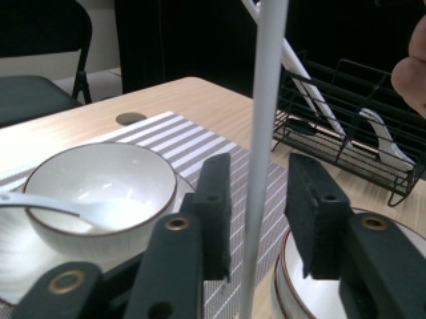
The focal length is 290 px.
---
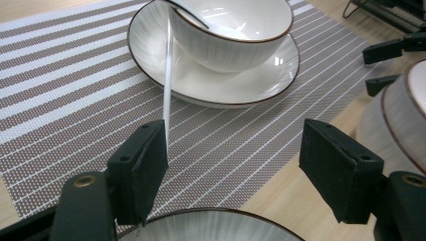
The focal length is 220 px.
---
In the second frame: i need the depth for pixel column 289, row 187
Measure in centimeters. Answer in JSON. {"value_cm": 18.7}
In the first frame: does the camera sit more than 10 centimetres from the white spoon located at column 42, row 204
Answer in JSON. {"value": true}
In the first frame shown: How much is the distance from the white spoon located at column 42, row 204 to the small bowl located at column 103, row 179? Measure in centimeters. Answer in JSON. {"value_cm": 7.2}
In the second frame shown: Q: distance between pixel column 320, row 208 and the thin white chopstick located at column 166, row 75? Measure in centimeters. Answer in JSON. {"value_cm": 16.9}
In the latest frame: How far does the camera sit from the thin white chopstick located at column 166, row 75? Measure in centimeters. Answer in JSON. {"value_cm": 18.1}
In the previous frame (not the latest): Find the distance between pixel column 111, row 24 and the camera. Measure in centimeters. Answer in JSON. {"value_cm": 178.8}
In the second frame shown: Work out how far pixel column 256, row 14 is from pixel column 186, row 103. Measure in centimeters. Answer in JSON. {"value_cm": 12.1}
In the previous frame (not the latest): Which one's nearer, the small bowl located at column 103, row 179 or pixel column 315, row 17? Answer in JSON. {"value": "small bowl located at column 103, row 179"}
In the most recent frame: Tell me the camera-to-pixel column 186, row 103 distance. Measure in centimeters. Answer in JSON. {"value_cm": 21.7}
